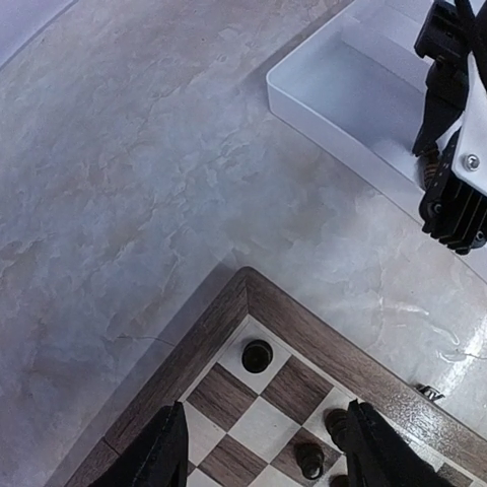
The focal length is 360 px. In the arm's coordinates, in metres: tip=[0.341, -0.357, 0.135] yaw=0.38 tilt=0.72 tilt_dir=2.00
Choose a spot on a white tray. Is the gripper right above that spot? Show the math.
White tray: pixel (348, 88)
Spot straight below the gripper: (272, 380)
Gap right in the picture: about 0.065 m
Gap up in the picture: about 0.208 m
Picture right, in the arm's axes = (cos(yaw), sin(yaw)) = (cos(0.38), sin(0.38)) = (0.929, 0.371)
Picture up, in the arm's axes = (-sin(yaw), cos(yaw)) = (-0.371, 0.929)
Move = gap right * picture right + gap up * picture up = 0.065 * (0.929, 0.371) + 0.208 * (-0.371, 0.929) = (-0.017, 0.217) m
New position = tip + move = (0.341, -0.357) + (-0.017, 0.217) = (0.324, -0.140) m
Length of the move = sqrt((-0.017)^2 + 0.217^2) = 0.218 m
Lined up (within 0.02 m)? 0.218 >= 0.02, so no
